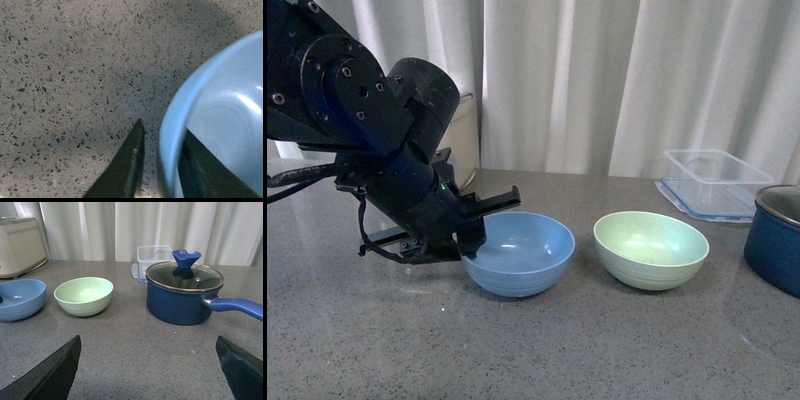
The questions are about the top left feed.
Along the approach axis only, how far from the fingertips to the blue bowl seen at x=235, y=125?
2.5 cm in the pointing direction.

teleop check: sideways distance from claw to the blue bowl seen at x=235, y=125?
It's 5.9 cm to the right.

